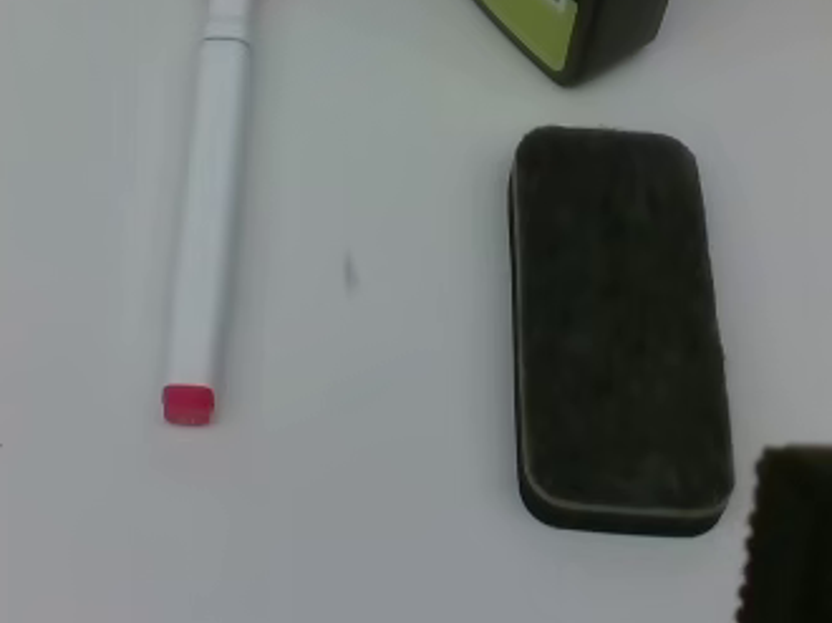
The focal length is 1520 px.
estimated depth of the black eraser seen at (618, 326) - 383mm.
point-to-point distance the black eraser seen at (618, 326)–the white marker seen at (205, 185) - 117mm.
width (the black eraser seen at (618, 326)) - 51mm.
